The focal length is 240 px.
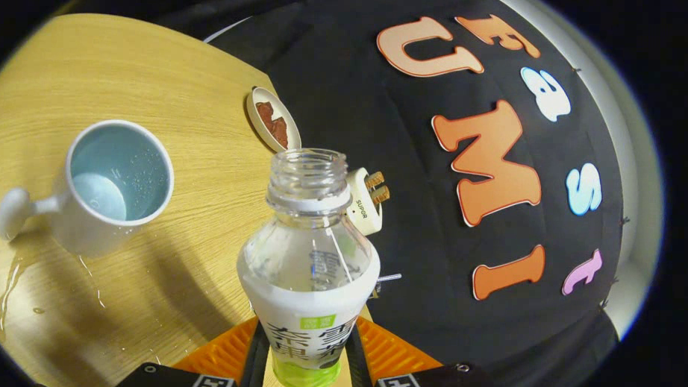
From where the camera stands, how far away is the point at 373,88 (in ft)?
2.162

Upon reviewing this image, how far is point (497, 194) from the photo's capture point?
0.602 meters

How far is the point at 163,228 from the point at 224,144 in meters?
0.225

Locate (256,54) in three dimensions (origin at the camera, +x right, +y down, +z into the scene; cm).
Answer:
(-29.3, -60.8, 72.7)

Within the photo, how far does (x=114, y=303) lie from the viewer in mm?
126

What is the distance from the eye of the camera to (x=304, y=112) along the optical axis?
0.713 meters

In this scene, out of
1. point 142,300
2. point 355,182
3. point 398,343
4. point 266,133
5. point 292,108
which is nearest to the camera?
point 398,343

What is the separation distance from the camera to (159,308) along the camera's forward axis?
0.170 metres

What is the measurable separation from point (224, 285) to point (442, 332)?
76.6cm

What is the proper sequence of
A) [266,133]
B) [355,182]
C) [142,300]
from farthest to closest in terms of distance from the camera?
1. [266,133]
2. [355,182]
3. [142,300]

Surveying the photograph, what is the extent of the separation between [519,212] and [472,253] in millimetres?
210

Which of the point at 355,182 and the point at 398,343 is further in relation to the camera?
the point at 355,182

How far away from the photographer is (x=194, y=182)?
0.296 m

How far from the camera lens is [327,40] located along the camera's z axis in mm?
678

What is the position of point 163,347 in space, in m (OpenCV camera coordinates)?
(-0.177, 0.175, 0.145)

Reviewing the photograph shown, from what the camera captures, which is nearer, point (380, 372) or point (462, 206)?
point (380, 372)

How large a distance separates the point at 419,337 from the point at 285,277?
86.4 centimetres

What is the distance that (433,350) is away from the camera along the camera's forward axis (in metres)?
0.683

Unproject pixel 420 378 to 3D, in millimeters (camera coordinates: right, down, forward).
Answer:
(33, 77, 62)

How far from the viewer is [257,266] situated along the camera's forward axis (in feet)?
0.267

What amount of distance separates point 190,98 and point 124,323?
0.413 meters

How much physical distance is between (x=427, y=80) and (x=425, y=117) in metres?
0.138

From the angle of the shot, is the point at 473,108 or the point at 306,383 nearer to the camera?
the point at 306,383
